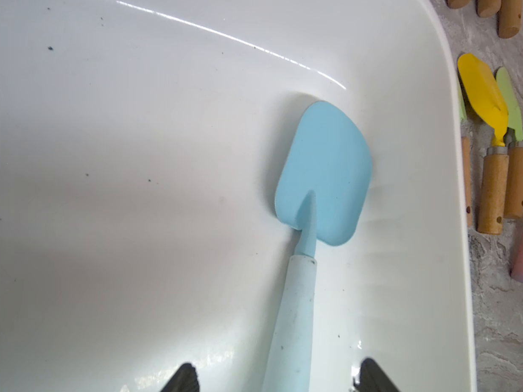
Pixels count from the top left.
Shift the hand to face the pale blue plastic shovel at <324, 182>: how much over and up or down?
Right: 29 mm; up: 21 mm.

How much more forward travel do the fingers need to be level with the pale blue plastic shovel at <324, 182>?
110 mm.

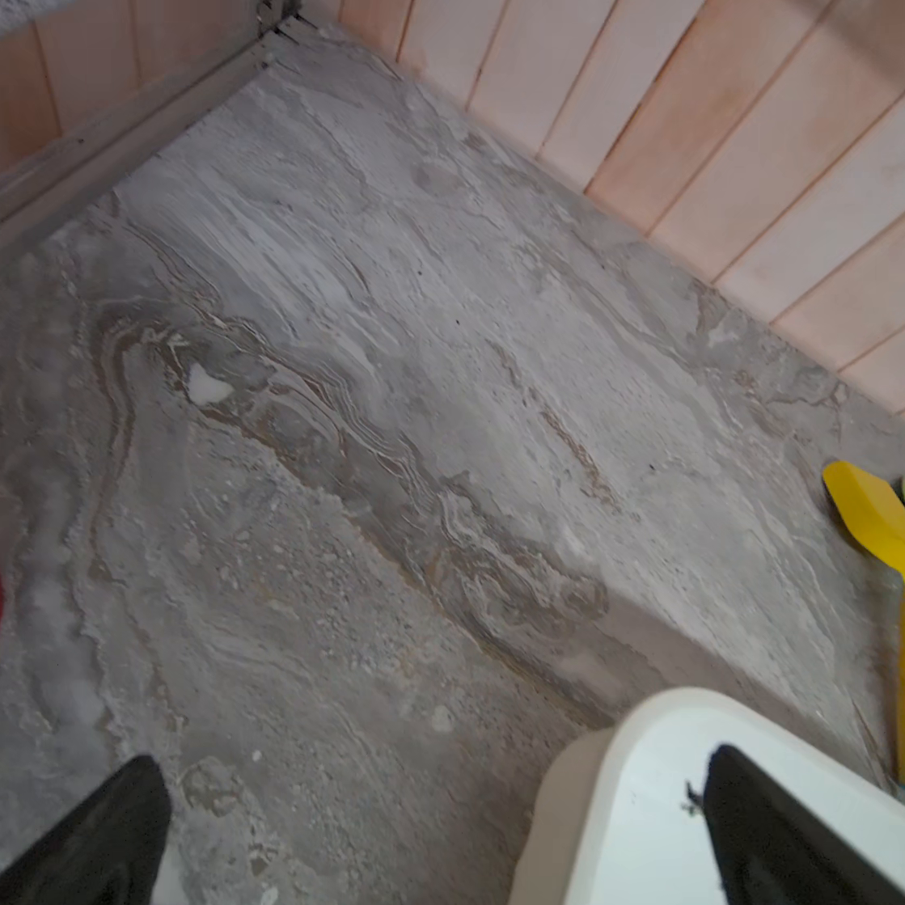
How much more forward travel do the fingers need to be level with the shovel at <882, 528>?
224 mm.

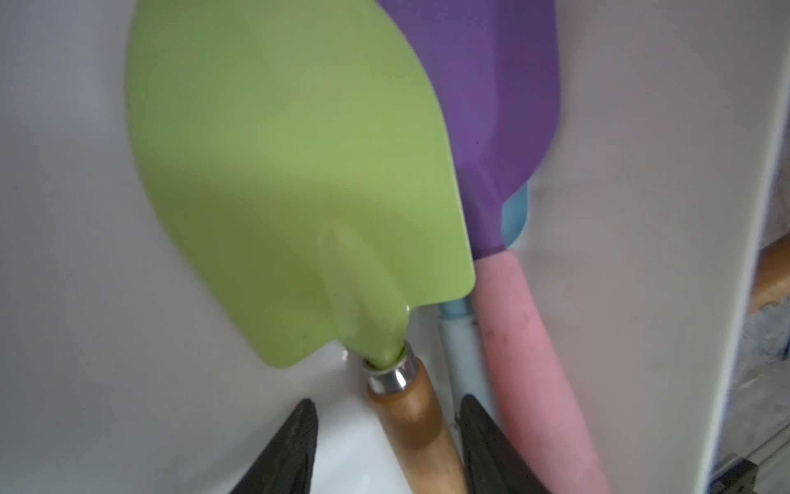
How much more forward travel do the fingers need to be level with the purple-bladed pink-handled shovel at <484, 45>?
39 mm.

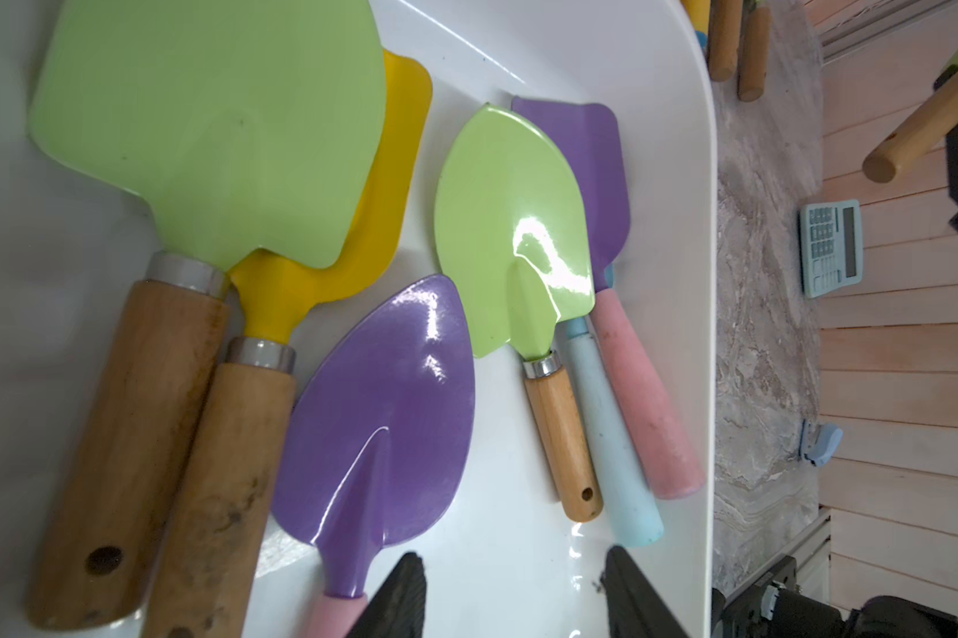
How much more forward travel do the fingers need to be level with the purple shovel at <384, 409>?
57 mm.

